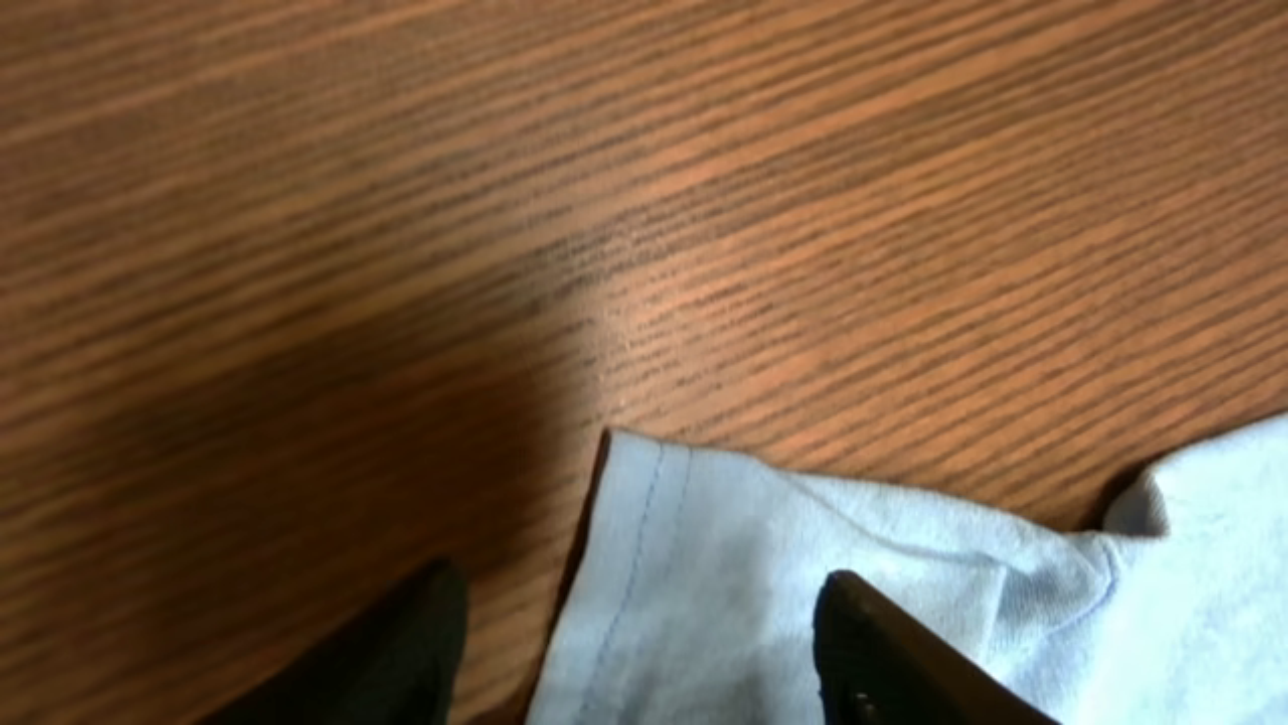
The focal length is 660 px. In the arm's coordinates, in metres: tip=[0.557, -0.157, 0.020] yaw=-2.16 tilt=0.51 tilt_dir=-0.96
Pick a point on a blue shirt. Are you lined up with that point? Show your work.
Blue shirt: pixel (703, 564)
Going straight down, the gripper lands at: (619, 554)
Offset right in the picture ~ 0.016 m
Offset up in the picture ~ -0.002 m
Picture right, in the arm's axes = (cos(yaw), sin(yaw)) = (cos(-2.16), sin(-2.16)) = (-0.556, -0.831)
Picture up, in the arm's axes = (-sin(yaw), cos(yaw)) = (0.831, -0.556)
Move = offset right * picture right + offset up * picture up = 0.016 * (-0.556, -0.831) + (-0.002) * (0.831, -0.556) = (-0.011, -0.012) m
New position = tip + move = (0.557, -0.157) + (-0.011, -0.012) = (0.546, -0.169) m
Distance to move = sqrt((-0.011)**2 + (-0.012)**2) = 0.016 m
Lined up (within 0.02 m)? 0.016 < 0.02, so yes
